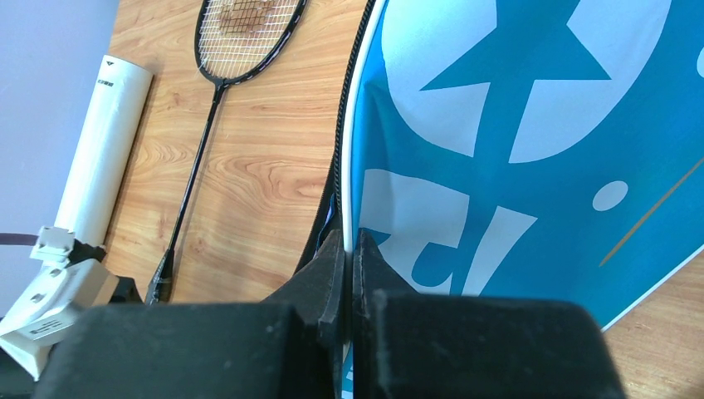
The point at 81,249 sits 235 mm from the camera.
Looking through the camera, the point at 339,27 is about 352 mm away.
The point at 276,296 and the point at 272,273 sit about 280 mm from each other.
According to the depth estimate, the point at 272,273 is 350 mm from the camera.
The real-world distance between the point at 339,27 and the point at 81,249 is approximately 288 mm.
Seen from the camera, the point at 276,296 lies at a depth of 81 mm.
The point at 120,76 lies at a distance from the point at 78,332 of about 588 mm.
